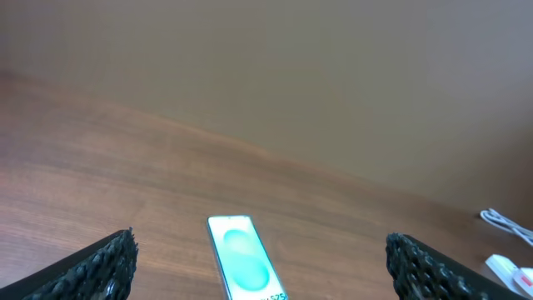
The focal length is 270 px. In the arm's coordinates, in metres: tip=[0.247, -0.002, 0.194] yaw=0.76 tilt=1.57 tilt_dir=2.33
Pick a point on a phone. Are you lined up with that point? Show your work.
Phone: at (244, 266)
Spot straight below the gripper: below the picture
Offset right in the picture ≈ 0.047 m
Offset up in the picture ≈ 0.167 m
Picture right, in the arm's axes = (cos(yaw), sin(yaw)) = (cos(0.76), sin(0.76)) = (0.725, 0.689)
Picture up, in the arm's axes = (-sin(yaw), cos(yaw)) = (-0.689, 0.725)
Move = offset right · picture right + offset up · picture up = 0.047 · (0.725, 0.689) + 0.167 · (-0.689, 0.725) = (-0.081, 0.153) m
Target = tip + move = (0.247, -0.002) + (-0.081, 0.153) = (0.166, 0.151) m
Distance to move = √((-0.081)² + 0.153²) = 0.173 m
Lined up (within 0.02 m)? 0.173 ≥ 0.02, so no
